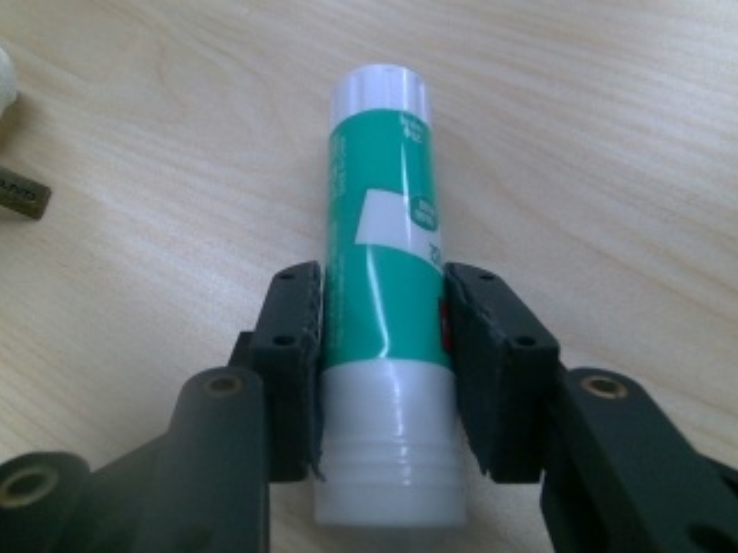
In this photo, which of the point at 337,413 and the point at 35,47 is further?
the point at 35,47

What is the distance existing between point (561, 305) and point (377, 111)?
0.063m

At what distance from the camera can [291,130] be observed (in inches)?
5.58

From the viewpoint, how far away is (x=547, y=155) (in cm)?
14.2

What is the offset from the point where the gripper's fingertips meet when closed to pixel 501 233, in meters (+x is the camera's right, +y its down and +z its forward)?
(0.032, -0.019, 0.018)

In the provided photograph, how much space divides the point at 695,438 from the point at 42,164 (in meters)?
0.175

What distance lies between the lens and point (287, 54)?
154 millimetres

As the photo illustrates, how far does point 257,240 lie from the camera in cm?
12.6

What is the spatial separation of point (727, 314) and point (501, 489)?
0.242ft

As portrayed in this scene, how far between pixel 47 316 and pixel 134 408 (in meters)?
0.033

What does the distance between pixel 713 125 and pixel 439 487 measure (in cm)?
13.8

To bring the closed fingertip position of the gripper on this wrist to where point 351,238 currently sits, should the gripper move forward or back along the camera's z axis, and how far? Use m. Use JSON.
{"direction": "back", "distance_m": 0.020}

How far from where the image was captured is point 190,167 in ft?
0.441

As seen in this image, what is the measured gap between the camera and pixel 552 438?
0.073 metres

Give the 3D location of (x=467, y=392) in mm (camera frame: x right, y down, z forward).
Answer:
(16, 20, 86)

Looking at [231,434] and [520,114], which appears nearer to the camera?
[231,434]

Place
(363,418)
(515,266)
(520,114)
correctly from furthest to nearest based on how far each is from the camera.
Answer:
(520,114)
(515,266)
(363,418)

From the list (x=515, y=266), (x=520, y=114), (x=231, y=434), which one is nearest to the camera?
(x=231, y=434)

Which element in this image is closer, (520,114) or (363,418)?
(363,418)

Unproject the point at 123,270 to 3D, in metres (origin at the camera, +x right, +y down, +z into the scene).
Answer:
(-0.061, -0.001, 0.120)

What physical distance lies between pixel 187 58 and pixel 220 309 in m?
0.086

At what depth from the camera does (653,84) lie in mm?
156

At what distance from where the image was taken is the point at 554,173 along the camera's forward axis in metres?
0.140

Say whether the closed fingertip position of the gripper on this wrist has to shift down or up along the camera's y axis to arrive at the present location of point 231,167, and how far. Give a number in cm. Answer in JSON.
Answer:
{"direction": "up", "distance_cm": 3.9}

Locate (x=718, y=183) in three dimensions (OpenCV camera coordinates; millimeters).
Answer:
(95, -25, 141)

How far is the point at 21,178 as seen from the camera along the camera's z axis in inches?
4.80

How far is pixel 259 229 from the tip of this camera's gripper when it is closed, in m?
0.039
